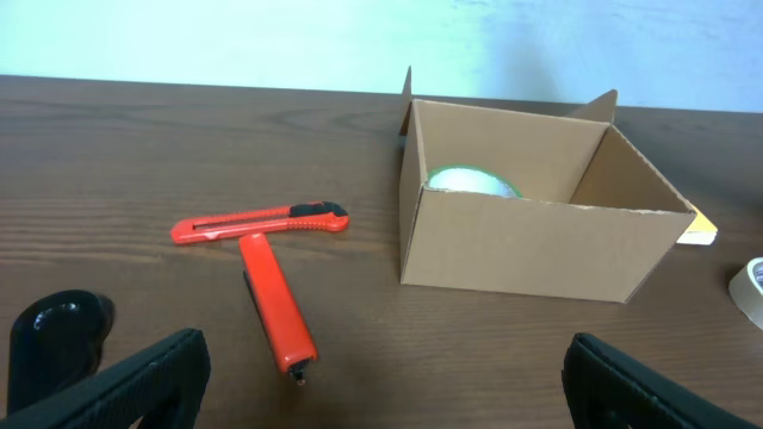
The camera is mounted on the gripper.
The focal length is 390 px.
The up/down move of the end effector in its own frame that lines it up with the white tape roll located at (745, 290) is 13 cm down.
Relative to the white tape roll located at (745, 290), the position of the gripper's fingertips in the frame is lower.
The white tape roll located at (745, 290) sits 38 cm from the gripper's fingertips.
